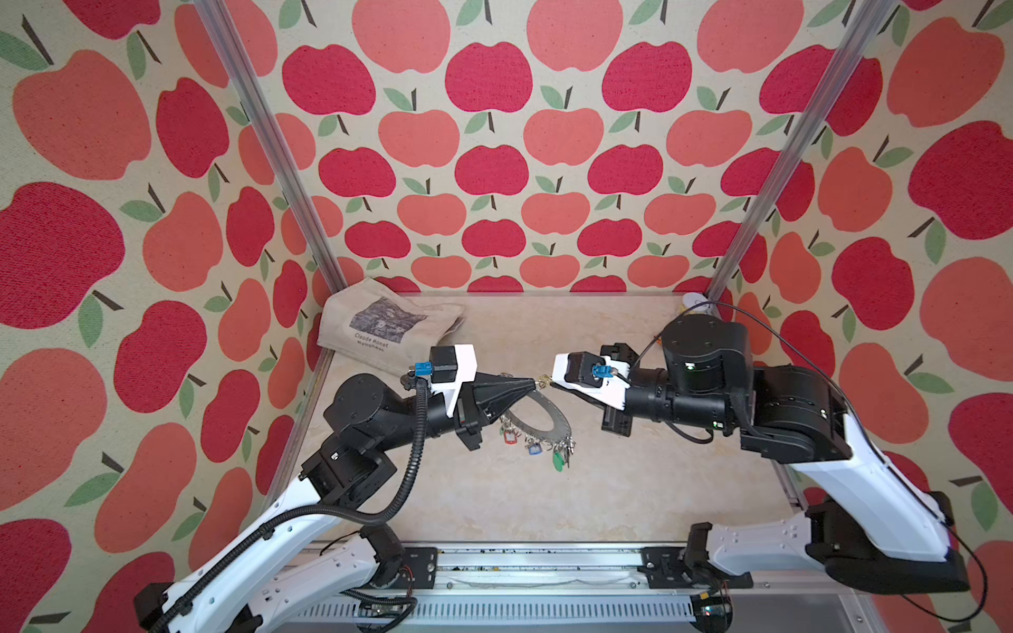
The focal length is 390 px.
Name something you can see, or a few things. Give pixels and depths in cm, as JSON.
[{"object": "printed canvas tote bag", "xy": [360, 319], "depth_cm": 106.5}, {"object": "left aluminium corner post", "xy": [293, 184], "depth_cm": 96.9}]
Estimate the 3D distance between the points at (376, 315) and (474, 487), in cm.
53.5
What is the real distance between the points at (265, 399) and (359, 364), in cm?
24.0
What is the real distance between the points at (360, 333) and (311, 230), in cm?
32.0
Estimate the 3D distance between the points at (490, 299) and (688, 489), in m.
0.743
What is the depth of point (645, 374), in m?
0.425
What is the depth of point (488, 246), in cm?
115.2
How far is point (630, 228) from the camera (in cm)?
110.7
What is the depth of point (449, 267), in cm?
120.9
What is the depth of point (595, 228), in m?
1.105
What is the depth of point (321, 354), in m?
1.164
